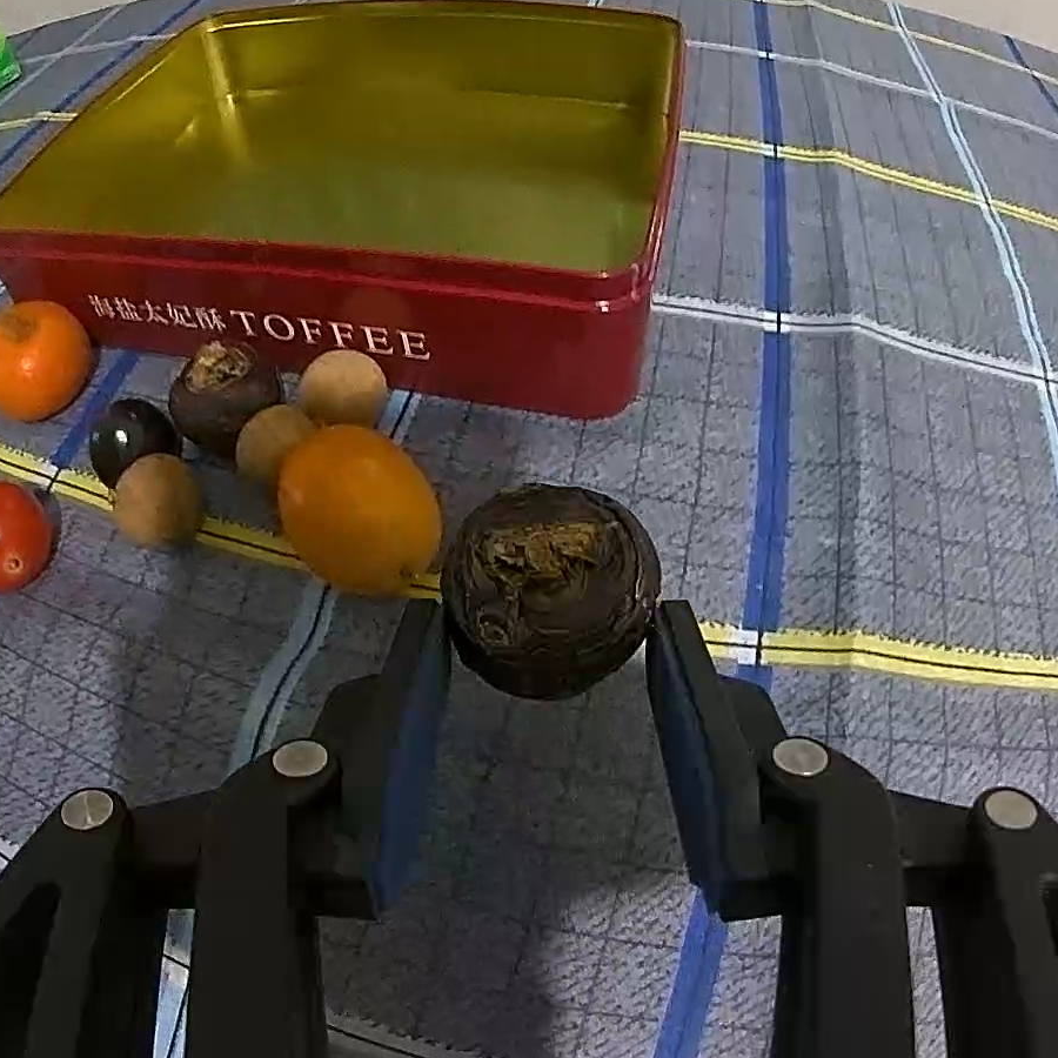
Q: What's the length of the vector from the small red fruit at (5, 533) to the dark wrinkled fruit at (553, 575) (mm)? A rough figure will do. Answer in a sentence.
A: Measured in 3D, the distance from the small red fruit at (5, 533) to the dark wrinkled fruit at (553, 575) is 152mm.
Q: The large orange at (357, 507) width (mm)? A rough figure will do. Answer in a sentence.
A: The width across the large orange at (357, 507) works out to 38mm.
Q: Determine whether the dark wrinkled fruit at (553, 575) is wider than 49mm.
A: no
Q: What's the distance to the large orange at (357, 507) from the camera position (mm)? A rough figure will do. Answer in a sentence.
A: The large orange at (357, 507) appears at a camera distance of 151mm.
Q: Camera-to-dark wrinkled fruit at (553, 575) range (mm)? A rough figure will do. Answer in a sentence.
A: The range from the camera to the dark wrinkled fruit at (553, 575) is 111mm.
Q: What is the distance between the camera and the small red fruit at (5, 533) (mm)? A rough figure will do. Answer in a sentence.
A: From the lens, the small red fruit at (5, 533) is about 154mm away.
